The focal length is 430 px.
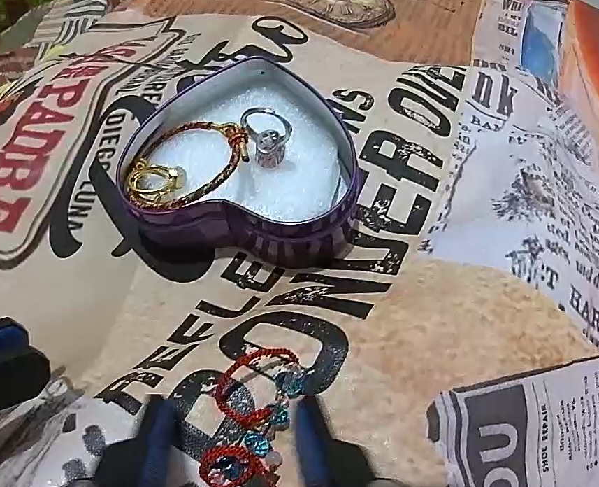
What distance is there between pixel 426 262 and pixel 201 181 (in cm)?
9.6

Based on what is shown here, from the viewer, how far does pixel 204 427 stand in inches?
4.47

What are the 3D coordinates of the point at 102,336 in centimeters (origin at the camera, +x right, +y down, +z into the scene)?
(-8.0, 3.7, 16.0)

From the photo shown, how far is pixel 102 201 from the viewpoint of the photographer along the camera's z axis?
0.207 metres

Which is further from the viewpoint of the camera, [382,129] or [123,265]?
[382,129]

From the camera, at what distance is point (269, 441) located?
11.2 centimetres

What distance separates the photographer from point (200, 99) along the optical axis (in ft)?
0.666

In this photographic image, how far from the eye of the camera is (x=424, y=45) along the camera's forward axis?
398 millimetres

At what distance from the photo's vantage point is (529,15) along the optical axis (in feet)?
1.583

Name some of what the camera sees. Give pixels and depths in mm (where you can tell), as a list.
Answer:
- purple heart-shaped tin [241, 240]: 181 mm
- silver ring [269, 131]
- red-gold cord bracelet [199, 131]
- printed bedspread [486, 296]: 148 mm

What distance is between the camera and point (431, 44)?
1.317 feet

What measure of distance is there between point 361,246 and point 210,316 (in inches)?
2.84

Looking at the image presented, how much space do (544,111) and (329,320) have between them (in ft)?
0.901

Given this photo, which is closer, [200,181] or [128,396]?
[128,396]

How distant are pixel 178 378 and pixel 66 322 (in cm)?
7.2

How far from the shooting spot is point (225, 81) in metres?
0.205

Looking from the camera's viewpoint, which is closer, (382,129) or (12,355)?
(12,355)

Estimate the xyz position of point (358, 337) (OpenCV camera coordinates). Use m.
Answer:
(0.019, 0.029, 0.135)
